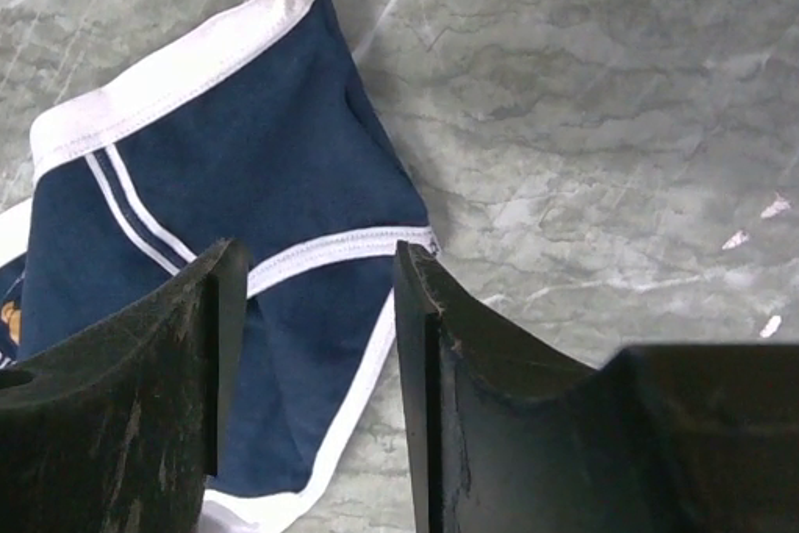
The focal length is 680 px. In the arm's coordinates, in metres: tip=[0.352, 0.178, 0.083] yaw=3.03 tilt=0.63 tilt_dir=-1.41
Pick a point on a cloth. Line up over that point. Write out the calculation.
Cloth: pixel (225, 144)
Going straight down, the gripper lands at: (369, 181)
Offset right in the picture ≈ -0.044 m
Offset up in the picture ≈ 0.011 m
Picture right, in the arm's axes = (cos(yaw), sin(yaw)) = (cos(3.03), sin(3.03)) = (-0.994, 0.111)
Picture up, in the arm's axes = (-sin(yaw), cos(yaw)) = (-0.111, -0.994)
Move = offset right · picture right + offset up · picture up = -0.044 · (-0.994, 0.111) + 0.011 · (-0.111, -0.994) = (0.043, -0.016) m
New position = tip + move = (0.352, 0.178) + (0.043, -0.016) = (0.395, 0.162) m
Length of the move = √(0.043² + (-0.016)²) = 0.046 m
Lined up to begin with (within 0.02 m)? 0.046 ≥ 0.02, so no
